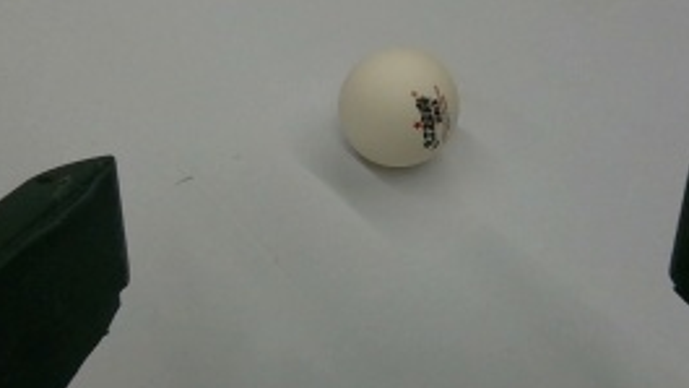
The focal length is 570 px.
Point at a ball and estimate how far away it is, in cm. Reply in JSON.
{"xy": [399, 108], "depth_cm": 16.9}
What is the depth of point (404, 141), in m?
0.172
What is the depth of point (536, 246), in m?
0.179
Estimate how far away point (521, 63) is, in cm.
24.2
